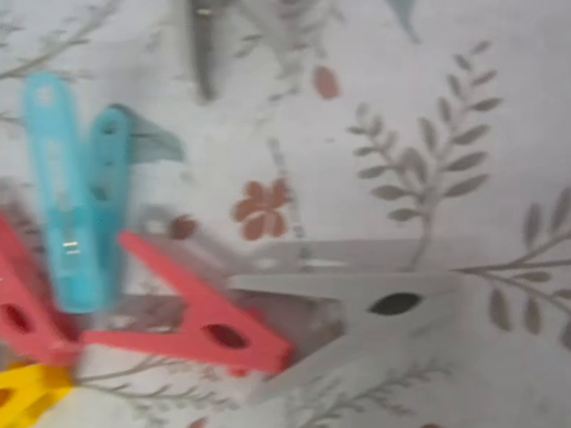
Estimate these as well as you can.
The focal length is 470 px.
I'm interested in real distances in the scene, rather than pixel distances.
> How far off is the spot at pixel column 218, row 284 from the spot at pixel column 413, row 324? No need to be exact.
Around 5 cm.
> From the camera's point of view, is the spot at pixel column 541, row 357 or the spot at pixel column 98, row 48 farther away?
My answer is the spot at pixel column 98, row 48.
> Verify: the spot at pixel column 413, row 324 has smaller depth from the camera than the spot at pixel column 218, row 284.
Yes.
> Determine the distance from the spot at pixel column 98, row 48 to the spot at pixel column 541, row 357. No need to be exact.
I get 15 cm.
